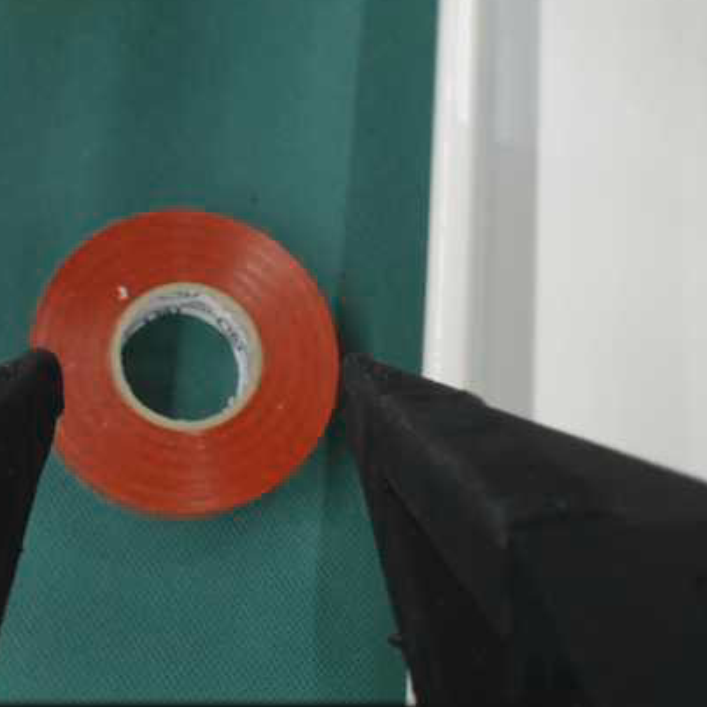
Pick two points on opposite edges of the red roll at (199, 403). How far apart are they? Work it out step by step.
Real span ≈ 7.5 cm
Edge pixels: (153, 213), (226, 512)
Apparent span = √((226 − 153)² + (512 − 213)²) = 308 px
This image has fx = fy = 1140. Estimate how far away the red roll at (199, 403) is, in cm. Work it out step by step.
Depth = focal length × real span ÷ apparent span = 1140 × 7.5 ÷ 308 = 27.8 cm
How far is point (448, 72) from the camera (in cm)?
27.9
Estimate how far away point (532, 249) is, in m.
0.313
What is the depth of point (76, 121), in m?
0.306
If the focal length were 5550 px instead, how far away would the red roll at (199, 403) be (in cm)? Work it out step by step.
Depth = focal length × real span ÷ apparent span = 5550 × 7.5 ÷ 308 = 135.1 cm
